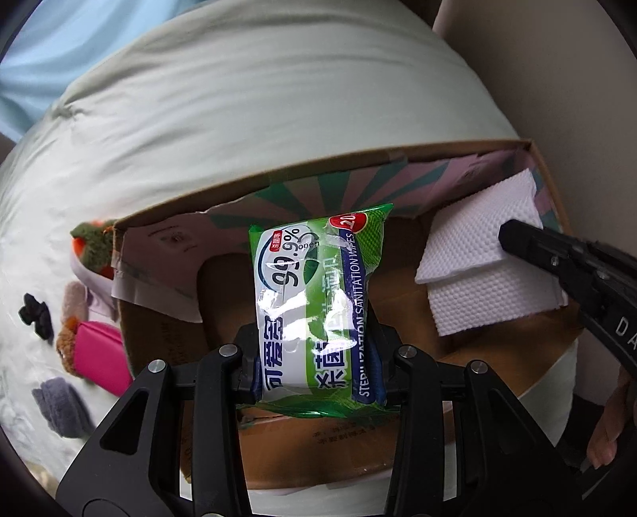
The distance between the lens and pixel (x=249, y=430) is 14.9 cm.
Relative to the camera, pixel (x=199, y=321) sits at a depth of 17.3 cm.
Of pixel (x=258, y=52) and pixel (x=138, y=193), the one in front from the camera's view is pixel (x=138, y=193).
As far as I can tell, pixel (x=504, y=376) is 11.3 cm from the camera.
The z-distance from the camera to pixel (x=353, y=354) is 7.2 cm.
From the lens, pixel (x=265, y=98) is about 24.7 cm away.
